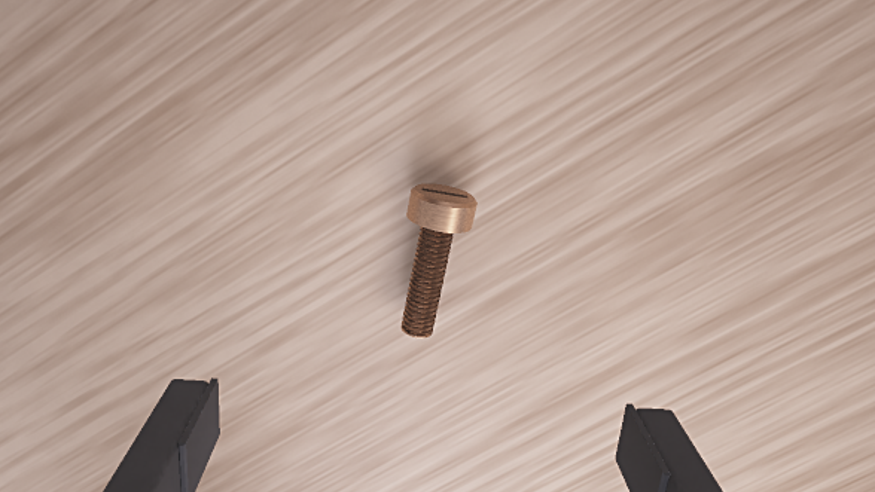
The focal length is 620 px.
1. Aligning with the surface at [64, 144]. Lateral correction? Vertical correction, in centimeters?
16.4 to the left / 4.4 up
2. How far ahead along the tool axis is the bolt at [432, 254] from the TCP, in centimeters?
11.5
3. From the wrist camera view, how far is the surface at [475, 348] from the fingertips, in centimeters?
15.2
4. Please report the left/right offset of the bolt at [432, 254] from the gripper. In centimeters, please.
0.7 to the right
